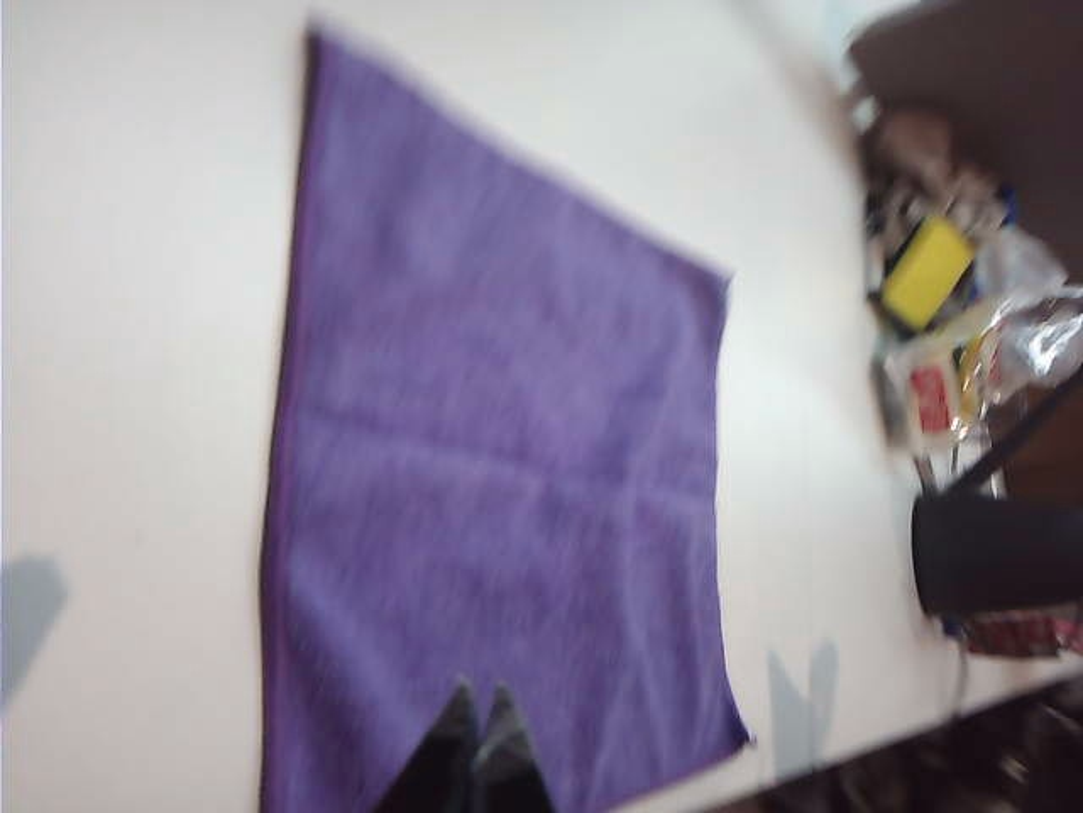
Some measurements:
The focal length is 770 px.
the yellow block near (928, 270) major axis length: 115 mm
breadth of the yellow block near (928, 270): 71 mm
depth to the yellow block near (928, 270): 830 mm
